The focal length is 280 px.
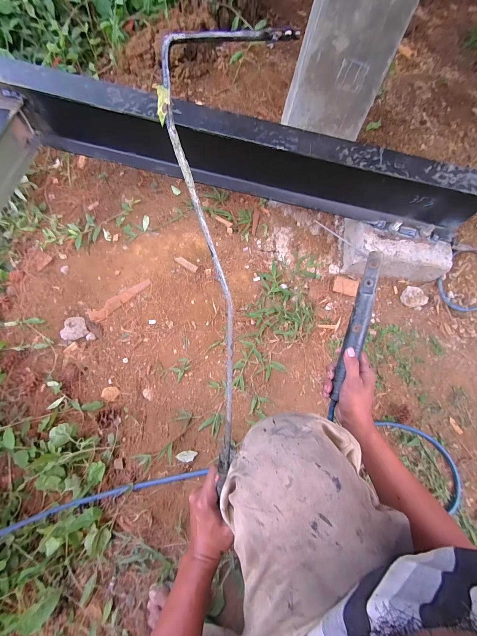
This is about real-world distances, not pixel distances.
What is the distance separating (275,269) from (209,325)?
25.9 centimetres

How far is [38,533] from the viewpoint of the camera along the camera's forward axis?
0.628 m

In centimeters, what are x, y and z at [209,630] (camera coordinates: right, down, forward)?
(-5.3, 57.0, 50.7)

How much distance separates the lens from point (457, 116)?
100.4cm

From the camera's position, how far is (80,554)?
62.6cm

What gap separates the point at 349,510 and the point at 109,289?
2.593 ft

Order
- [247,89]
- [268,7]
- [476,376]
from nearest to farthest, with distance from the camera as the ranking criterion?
1. [476,376]
2. [247,89]
3. [268,7]

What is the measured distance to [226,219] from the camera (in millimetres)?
875

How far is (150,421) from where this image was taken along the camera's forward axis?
2.329ft

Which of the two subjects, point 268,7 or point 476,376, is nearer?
point 476,376

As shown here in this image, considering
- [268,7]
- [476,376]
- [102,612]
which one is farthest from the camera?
[268,7]

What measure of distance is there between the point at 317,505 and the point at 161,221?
0.834 m

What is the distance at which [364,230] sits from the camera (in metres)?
0.746

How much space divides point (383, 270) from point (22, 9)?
1.575 m

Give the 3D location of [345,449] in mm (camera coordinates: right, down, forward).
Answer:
(132, 162, 343)

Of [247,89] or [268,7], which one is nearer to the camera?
[247,89]

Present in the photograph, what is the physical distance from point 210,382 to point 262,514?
47.2 centimetres

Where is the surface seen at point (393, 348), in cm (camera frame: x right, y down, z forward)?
(41.3, 8.2, 74.0)

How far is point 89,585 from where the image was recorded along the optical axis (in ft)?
1.981

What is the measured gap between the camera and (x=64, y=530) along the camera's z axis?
1.997 feet

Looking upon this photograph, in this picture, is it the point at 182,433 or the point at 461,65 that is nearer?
the point at 182,433

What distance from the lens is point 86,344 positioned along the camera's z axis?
78.1cm

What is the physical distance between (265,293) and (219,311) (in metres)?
0.145
